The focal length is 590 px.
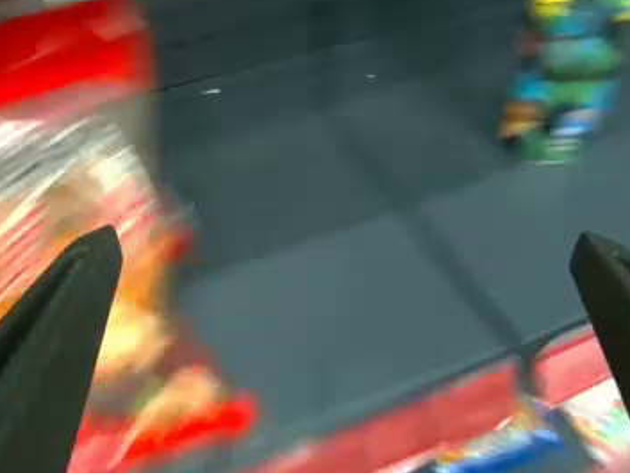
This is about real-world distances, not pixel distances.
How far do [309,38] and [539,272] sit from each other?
259 mm

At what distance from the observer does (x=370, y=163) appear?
0.469 meters

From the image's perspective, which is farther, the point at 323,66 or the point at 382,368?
the point at 323,66

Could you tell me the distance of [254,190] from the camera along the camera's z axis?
0.451 m

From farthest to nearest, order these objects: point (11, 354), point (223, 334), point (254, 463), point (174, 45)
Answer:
1. point (174, 45)
2. point (223, 334)
3. point (254, 463)
4. point (11, 354)

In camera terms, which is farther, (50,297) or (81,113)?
(81,113)

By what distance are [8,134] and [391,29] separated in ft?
1.080

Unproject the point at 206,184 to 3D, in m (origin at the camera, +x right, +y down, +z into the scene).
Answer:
(-0.084, -0.039, 0.458)

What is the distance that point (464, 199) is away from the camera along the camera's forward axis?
0.436 meters

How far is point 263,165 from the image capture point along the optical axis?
1.547ft

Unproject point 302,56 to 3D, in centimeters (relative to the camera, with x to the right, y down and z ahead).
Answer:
(-1.1, -14.7, 49.5)

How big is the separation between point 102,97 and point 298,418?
20.4cm

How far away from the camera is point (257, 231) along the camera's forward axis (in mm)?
421

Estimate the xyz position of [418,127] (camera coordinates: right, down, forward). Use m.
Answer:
(0.085, -0.089, 0.498)

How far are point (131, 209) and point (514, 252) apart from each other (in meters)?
0.247

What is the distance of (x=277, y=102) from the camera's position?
1.678 feet

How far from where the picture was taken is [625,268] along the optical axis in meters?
0.115

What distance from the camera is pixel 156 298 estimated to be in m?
0.304

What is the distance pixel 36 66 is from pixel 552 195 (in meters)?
0.348

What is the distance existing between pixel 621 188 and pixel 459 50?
0.662 feet

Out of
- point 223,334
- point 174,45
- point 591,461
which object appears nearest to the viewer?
point 223,334

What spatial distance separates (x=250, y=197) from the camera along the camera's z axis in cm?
44.6

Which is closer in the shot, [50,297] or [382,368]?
[50,297]
